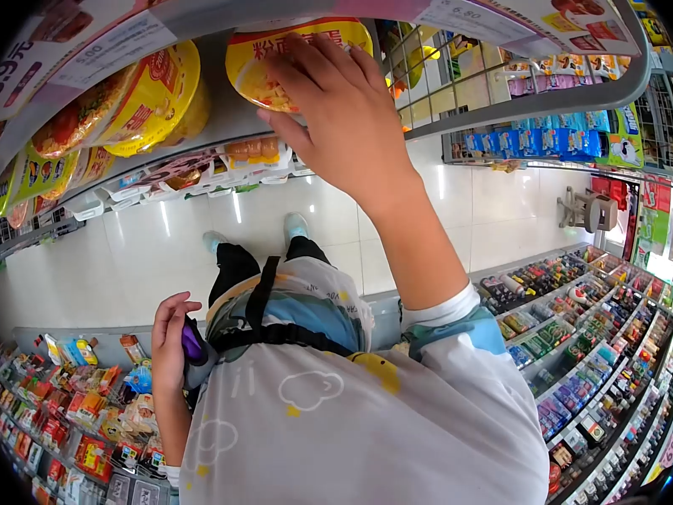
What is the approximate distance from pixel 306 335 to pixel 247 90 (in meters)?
0.31

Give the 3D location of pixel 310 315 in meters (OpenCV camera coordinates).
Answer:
(-0.039, 0.094, 0.379)

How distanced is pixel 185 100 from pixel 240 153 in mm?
223

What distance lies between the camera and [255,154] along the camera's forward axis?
0.41 metres

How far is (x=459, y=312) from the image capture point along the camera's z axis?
28.2 centimetres

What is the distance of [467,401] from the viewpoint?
198mm

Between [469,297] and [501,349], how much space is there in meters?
0.09

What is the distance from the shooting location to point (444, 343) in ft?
0.83

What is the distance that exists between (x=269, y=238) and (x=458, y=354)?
120.5 cm

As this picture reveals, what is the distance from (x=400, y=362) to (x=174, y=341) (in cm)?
29.8

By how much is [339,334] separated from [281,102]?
0.32m

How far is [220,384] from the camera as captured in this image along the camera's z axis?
0.28m

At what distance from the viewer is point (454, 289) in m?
0.27

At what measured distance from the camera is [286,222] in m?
1.31

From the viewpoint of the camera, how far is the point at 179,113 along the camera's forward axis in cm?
19.1

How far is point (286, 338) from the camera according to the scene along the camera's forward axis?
0.33m

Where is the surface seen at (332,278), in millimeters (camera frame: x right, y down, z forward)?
(-8, 52, 507)

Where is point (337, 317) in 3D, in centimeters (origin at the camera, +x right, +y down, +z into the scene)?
(0.1, 10.1, 39.7)
